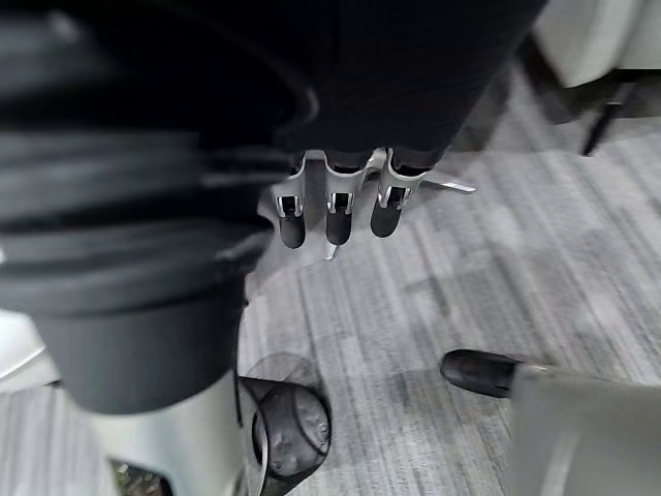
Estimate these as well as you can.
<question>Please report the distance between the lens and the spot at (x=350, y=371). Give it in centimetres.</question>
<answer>Maybe 61.4 cm.</answer>
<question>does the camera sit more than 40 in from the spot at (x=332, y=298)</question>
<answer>Nope</answer>
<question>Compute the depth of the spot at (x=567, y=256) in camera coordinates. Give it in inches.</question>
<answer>It's 20.8 in away.</answer>
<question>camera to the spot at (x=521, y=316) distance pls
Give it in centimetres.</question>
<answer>52.8 cm, roughly.</answer>
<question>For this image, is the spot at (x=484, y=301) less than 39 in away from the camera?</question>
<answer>Yep</answer>
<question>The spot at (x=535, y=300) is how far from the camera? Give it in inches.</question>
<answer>Looks like 20.7 in.</answer>
